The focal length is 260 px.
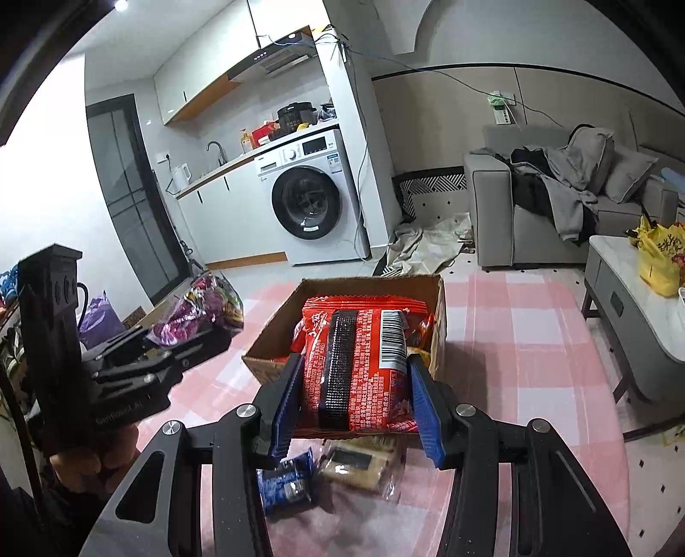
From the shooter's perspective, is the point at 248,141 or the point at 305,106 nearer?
the point at 305,106

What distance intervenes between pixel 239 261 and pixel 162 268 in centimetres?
93.8

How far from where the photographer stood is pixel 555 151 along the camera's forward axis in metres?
1.17

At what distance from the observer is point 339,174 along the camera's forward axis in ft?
5.30

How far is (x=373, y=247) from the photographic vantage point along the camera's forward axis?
6.405 ft

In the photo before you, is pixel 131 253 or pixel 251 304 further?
pixel 131 253

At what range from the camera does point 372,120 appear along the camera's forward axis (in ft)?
5.29

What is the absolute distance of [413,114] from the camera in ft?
5.75

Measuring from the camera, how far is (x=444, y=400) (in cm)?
8.1

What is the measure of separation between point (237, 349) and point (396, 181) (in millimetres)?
2059

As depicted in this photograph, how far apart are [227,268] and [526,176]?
2.81 meters

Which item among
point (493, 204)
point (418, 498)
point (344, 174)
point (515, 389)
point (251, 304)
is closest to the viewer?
point (418, 498)

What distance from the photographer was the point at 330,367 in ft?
0.35

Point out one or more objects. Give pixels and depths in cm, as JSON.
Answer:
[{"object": "red snack packet", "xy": [360, 364], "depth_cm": 10.6}]

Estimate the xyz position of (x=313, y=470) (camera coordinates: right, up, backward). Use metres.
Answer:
(-0.048, -0.199, -0.250)

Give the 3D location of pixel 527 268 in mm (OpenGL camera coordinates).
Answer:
(1044, 169, -1339)

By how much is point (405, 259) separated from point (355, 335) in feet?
5.57

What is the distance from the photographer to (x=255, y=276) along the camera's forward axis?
226.0cm
